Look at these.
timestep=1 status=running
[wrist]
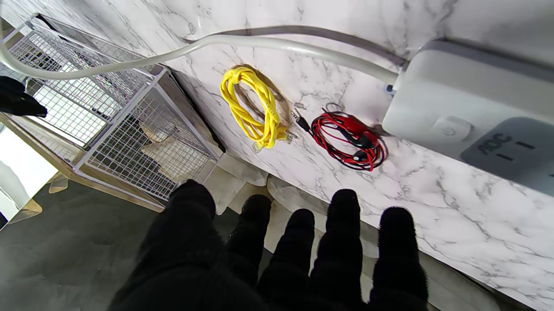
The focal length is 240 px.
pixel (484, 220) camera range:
22.3 centimetres.
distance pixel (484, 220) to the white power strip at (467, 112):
17.9 centimetres.
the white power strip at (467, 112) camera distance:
10.7 centimetres.
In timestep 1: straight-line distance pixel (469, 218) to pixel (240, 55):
27.3 centimetres.
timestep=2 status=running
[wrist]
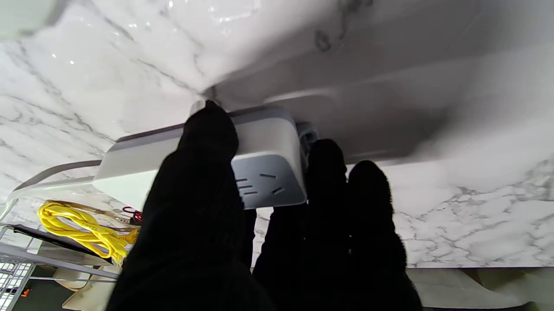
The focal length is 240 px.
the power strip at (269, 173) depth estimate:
11.1 centimetres.
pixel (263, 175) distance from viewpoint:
11.3 centimetres.
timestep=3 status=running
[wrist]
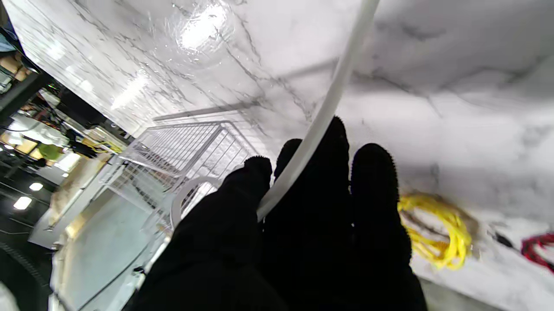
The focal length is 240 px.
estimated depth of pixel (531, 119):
11.3 centimetres.
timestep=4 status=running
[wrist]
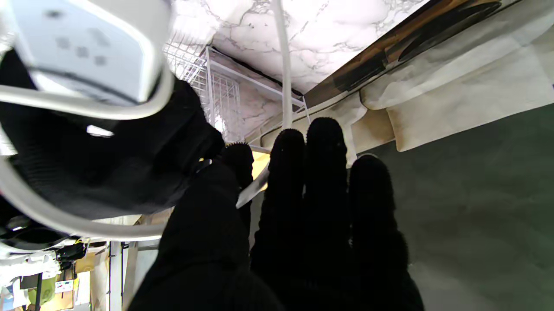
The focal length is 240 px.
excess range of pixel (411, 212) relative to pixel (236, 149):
46.9 centimetres.
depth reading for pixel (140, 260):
222.8 centimetres.
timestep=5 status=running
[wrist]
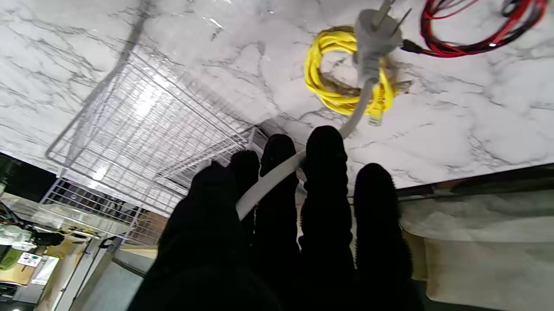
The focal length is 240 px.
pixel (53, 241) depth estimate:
171.9 centimetres.
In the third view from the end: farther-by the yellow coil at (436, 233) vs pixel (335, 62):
11.6 centimetres.
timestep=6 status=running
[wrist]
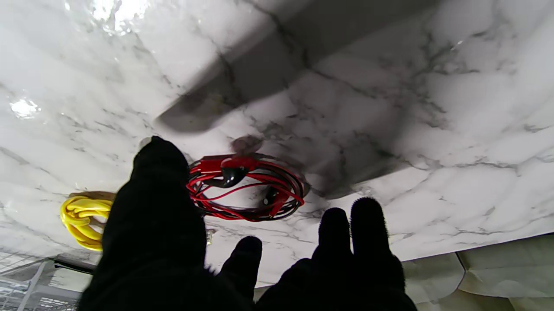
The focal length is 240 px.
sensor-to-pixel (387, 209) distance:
19.7 centimetres.
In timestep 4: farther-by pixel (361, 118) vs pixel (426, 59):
12.3 centimetres.
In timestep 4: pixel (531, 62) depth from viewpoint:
49.1 centimetres.
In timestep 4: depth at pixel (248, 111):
60.7 centimetres.
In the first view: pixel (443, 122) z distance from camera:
11.8 centimetres.
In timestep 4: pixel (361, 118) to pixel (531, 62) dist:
39.0 centimetres.
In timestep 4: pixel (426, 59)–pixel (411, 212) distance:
42.7 centimetres.
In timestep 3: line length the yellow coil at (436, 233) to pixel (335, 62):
23.2 centimetres.
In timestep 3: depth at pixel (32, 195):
503.6 centimetres.
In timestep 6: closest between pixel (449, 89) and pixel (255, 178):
Pixel (449, 89).
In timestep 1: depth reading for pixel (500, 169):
12.4 centimetres.
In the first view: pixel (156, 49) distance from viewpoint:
29.6 centimetres.
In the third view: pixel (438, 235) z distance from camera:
26.2 centimetres.
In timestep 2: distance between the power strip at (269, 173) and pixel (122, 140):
9.2 centimetres.
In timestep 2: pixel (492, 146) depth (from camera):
12.3 centimetres.
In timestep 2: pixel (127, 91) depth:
10.7 centimetres.
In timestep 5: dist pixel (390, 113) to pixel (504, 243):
48.4 centimetres.
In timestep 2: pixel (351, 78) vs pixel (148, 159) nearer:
Pixel (351, 78).
